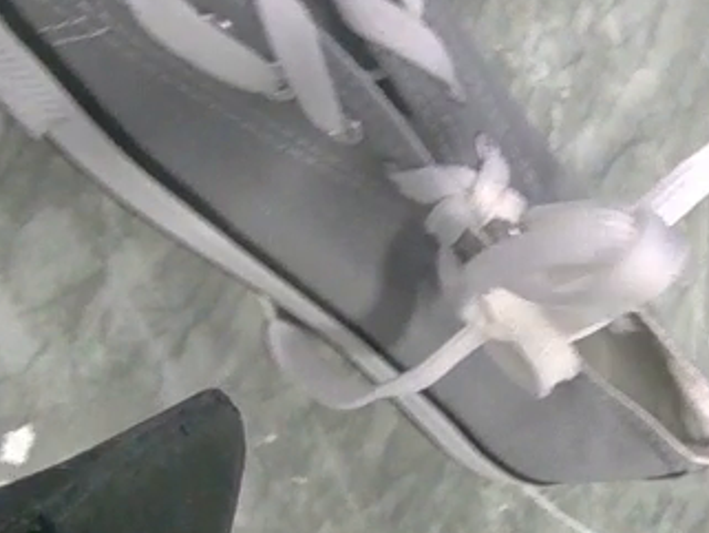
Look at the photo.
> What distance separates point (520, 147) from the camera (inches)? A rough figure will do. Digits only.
9
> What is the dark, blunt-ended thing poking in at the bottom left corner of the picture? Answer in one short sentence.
It looks like a finger of the gripper.
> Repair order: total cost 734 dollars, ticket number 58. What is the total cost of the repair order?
734 dollars
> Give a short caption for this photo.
Grey lace-up shoe on a mottled green surface
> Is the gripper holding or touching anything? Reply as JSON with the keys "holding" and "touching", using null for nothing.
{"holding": null, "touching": null}
